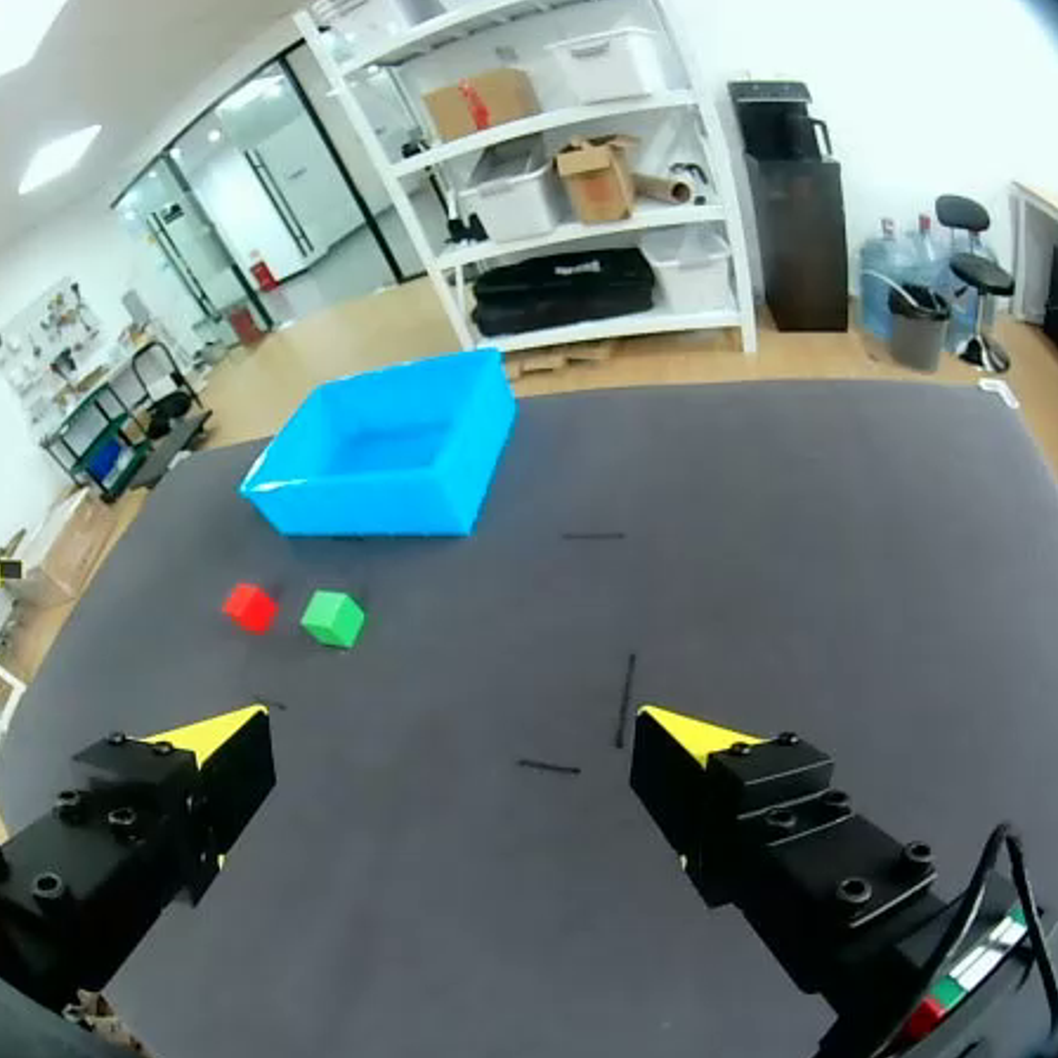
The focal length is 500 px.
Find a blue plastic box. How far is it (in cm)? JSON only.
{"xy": [388, 452], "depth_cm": 51.3}
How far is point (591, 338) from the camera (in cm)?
179.5
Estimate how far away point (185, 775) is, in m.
0.069
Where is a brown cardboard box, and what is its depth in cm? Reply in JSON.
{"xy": [456, 116], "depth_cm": 119.7}
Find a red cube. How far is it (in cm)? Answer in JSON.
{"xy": [251, 608], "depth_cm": 40.0}
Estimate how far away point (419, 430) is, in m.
0.518
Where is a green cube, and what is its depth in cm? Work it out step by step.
Pixel: (331, 617)
Opposite edges: (307, 606), (360, 632)
Span in the image = sqrt((360 - 307)^2 + (632 - 606)^2) = 59 px
Actual span: about 4.4 cm
Distance from the camera = focal length * actual span / span in the image = 500 * 4.4 / 59 = 37.3 cm
